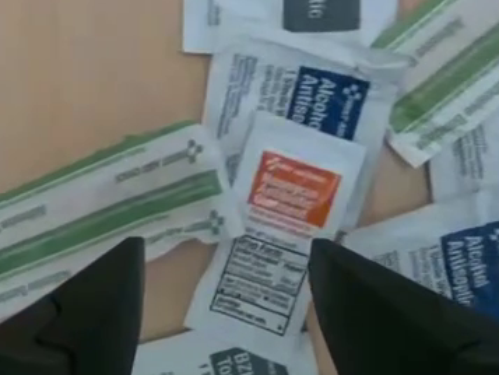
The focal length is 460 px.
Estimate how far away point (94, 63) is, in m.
0.126
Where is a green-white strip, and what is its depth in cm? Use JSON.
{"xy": [199, 188], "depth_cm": 12.4}
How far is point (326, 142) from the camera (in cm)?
12.0
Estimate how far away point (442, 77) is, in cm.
11.6
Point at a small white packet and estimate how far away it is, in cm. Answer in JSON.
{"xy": [301, 164], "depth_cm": 12.1}
